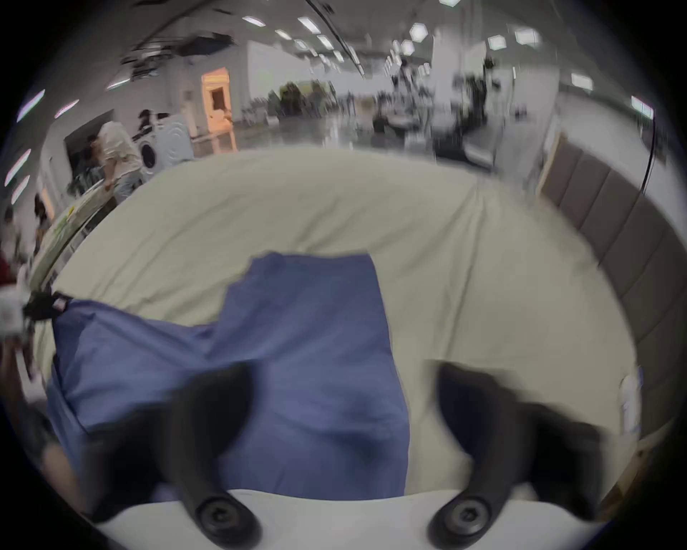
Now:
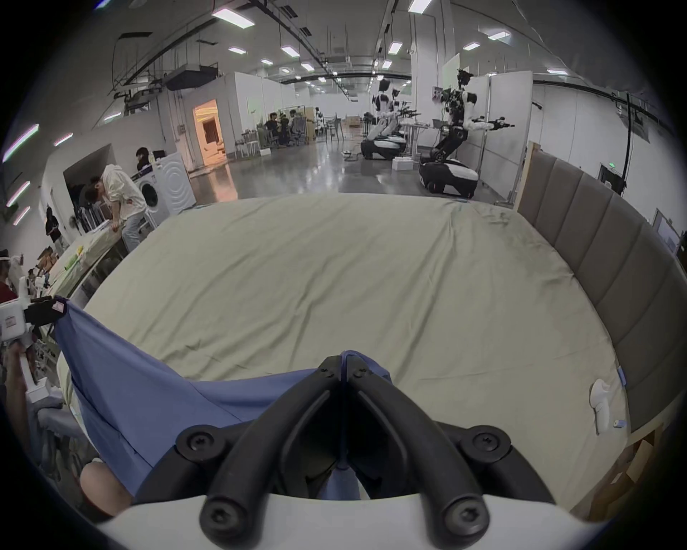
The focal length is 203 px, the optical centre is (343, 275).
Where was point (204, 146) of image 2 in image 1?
[210, 114]
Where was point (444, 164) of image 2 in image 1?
[460, 147]
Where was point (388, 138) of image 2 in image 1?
[402, 117]
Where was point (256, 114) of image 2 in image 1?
[266, 85]
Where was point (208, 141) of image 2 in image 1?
[215, 108]
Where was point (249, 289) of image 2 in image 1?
[232, 229]
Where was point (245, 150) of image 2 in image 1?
[252, 118]
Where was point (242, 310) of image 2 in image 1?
[218, 252]
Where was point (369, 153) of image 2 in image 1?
[382, 128]
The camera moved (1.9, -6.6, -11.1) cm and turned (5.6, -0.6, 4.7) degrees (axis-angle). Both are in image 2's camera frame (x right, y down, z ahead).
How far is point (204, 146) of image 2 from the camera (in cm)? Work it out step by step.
Match in image 1: (210, 114)
Lens distortion: too large to triangulate
Estimated depth ~ 552.1 cm
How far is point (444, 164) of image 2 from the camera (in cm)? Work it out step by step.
Match in image 1: (460, 147)
Lens distortion: too large to triangulate
Estimated depth ~ 187.3 cm
